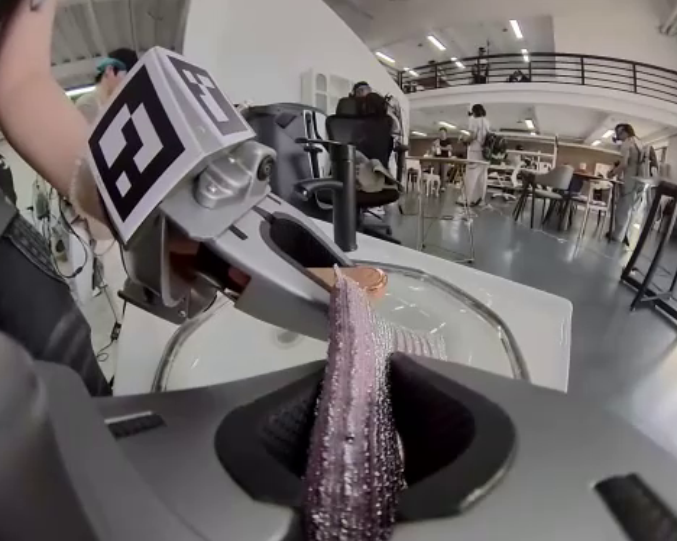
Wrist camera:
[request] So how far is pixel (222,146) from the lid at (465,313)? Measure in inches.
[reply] 9.6 in.
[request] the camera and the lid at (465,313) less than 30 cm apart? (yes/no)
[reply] Yes.
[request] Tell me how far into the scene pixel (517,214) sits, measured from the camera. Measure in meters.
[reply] 2.113 m.
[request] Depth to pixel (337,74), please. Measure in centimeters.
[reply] 237.2 cm.
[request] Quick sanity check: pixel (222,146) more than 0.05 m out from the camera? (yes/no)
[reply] Yes.
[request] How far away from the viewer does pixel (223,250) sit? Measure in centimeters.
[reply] 9.6 cm.
